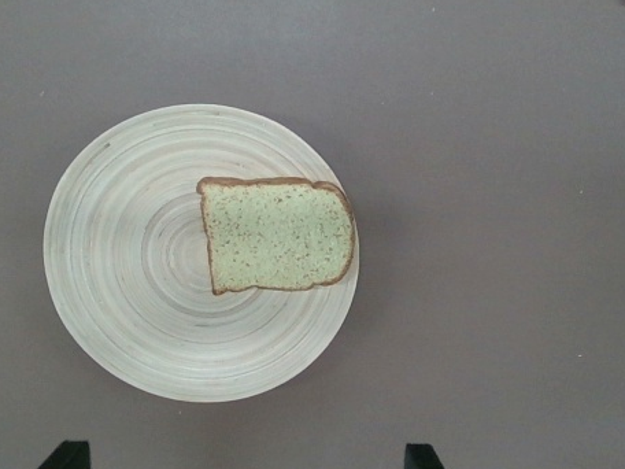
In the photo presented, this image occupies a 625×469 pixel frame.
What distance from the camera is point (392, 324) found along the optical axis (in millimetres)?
584

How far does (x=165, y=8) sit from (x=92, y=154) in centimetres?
14.6

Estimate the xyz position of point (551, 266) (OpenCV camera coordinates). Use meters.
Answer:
(0.257, 0.035, 0.583)

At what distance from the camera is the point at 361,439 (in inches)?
24.34

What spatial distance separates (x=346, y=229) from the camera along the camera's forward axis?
0.492 meters

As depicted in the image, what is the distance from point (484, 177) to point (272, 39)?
0.822ft

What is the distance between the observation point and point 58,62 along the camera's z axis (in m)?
0.477

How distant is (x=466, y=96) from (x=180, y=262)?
1.070ft

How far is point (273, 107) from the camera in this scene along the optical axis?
512mm

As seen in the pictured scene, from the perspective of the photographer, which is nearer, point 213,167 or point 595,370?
point 213,167

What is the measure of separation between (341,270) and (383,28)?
0.750ft

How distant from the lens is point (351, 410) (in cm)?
60.7

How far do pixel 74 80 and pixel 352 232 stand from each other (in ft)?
0.964

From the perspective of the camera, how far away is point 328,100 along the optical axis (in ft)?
1.689

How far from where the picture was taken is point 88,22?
471 millimetres

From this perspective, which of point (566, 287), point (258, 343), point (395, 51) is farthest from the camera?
point (566, 287)

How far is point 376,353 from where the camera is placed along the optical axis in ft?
1.939

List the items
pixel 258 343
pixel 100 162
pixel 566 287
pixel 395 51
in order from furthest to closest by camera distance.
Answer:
pixel 566 287 > pixel 258 343 > pixel 395 51 > pixel 100 162

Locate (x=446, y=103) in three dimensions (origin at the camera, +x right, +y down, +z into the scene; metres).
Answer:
(0.129, -0.127, 0.526)

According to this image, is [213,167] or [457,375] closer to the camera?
[213,167]

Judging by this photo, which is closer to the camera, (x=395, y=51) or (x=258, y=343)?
(x=395, y=51)

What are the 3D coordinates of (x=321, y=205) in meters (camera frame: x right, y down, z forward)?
(0.008, -0.027, 0.486)

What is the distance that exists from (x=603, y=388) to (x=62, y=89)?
0.672 m
